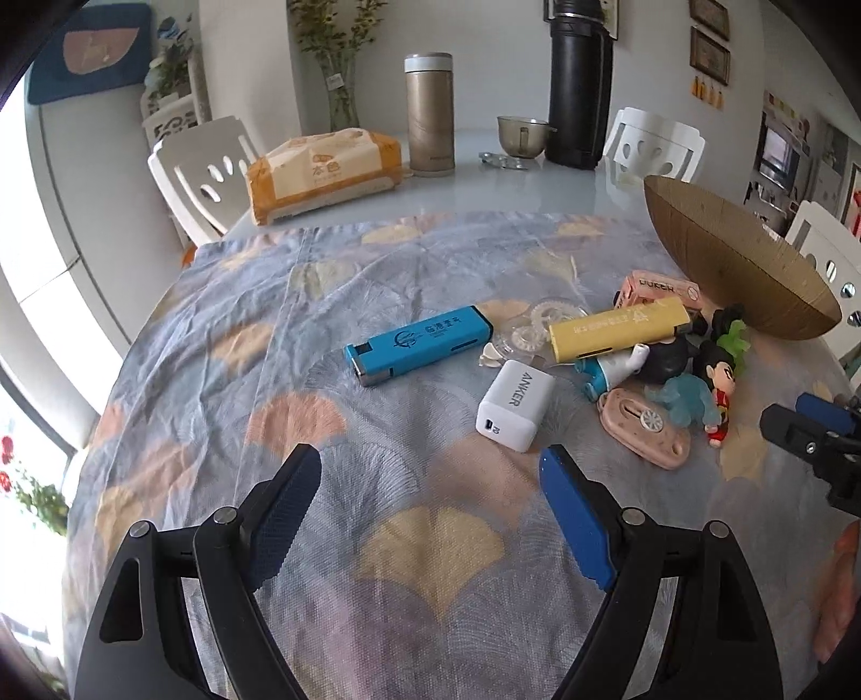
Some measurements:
Query: Find the white charger in the camera frame (x right, y down, z forward) and report its coordinates in millimeters.
Result: 35, 20, 130
Query: What is the camera-relative position of the blue lighter, in millimeters, with the axes x right, y down, z forward?
Result: -7, -7, 174
